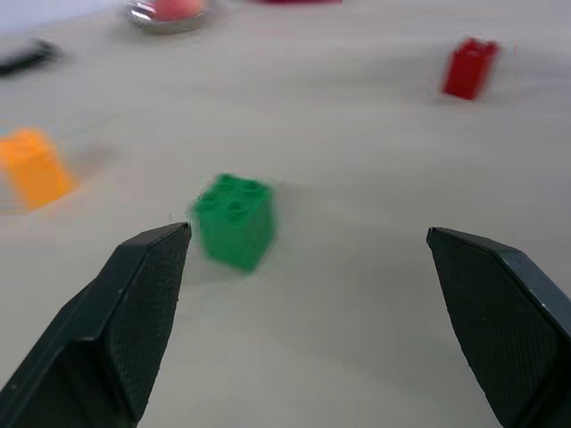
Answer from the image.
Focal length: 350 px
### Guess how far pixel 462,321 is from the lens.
3.2 inches

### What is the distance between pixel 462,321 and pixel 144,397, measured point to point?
2.8 inches

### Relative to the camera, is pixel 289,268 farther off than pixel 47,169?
no

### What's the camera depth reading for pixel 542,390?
2.4 inches

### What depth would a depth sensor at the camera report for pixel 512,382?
2.6 inches

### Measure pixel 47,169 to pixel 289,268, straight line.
7.2 inches

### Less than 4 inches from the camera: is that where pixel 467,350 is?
yes

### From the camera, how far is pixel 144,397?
2.7 inches

